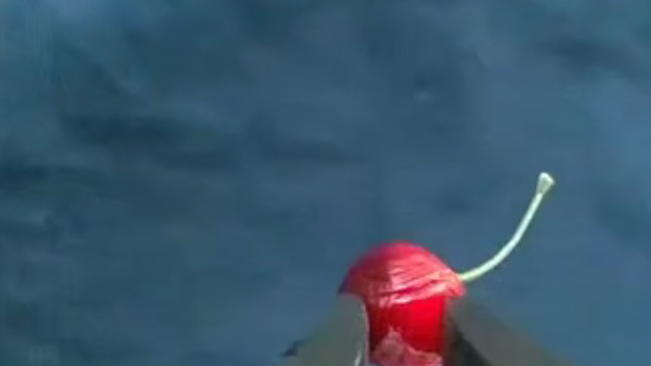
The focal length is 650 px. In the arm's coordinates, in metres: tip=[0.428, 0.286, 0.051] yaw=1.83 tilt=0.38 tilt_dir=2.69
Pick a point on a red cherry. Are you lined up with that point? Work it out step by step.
Red cherry: at (402, 306)
Spot straight below the gripper: (413, 330)
Error right in the image ≈ -0.003 m
Error up in the image ≈ 0.005 m
Image right, in the arm's axes = (cos(yaw), sin(yaw)) = (cos(1.83), sin(1.83)) = (-0.256, 0.967)
Image up, in the arm's axes = (-sin(yaw), cos(yaw)) = (-0.967, -0.256)
Move = error right × image right + error up × image up = -0.003 × (-0.256, 0.967) + 0.005 × (-0.967, -0.256) = (-0.004, -0.004) m
Goal = tip + move = (0.428, 0.286) + (-0.004, -0.004) = (0.424, 0.282) m
Length of the move = √((-0.004)² + (-0.004)²) = 0.006 m
Lined up (within 0.02 m)? 0.006 < 0.02, so yes
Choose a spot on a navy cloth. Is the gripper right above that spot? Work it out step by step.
Navy cloth: at (370, 151)
Spot straight below the gripper: (413, 330)
Error right in the image ≈ 0.005 m (measured in the arm's xy plane; from this camera angle, the point appears left of the landing spot)
Error up in the image ≈ 0.032 m
Image right, in the arm's axes = (cos(yaw), sin(yaw)) = (cos(1.83), sin(1.83)) = (-0.256, 0.967)
Image up, in the arm's axes = (-sin(yaw), cos(yaw)) = (-0.967, -0.256)
Move = error right × image right + error up × image up = 0.005 × (-0.256, 0.967) + 0.032 × (-0.967, -0.256) = (-0.032, -0.003) m
Goal = tip + move = (0.428, 0.286) + (-0.032, -0.003) = (0.396, 0.283) m
Length of the move = √((-0.032)² + (-0.003)²) = 0.032 m
Lined up (within 0.02 m)? 0.032 ≥ 0.02, so no
